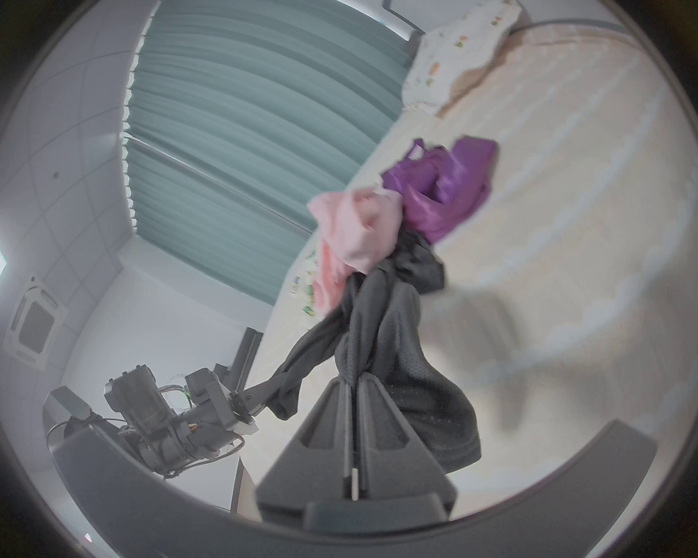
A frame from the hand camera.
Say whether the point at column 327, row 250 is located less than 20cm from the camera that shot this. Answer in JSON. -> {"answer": false}
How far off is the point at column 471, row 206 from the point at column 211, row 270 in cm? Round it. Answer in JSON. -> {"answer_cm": 313}
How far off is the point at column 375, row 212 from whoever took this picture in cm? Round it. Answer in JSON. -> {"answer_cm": 23}
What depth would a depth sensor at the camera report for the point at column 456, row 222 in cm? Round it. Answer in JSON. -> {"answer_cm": 20}
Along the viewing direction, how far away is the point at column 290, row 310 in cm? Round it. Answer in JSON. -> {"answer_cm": 81}
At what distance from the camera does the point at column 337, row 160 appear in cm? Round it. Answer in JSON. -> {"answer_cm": 131}
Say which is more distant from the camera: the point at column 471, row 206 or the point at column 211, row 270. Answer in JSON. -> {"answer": "point at column 211, row 270"}
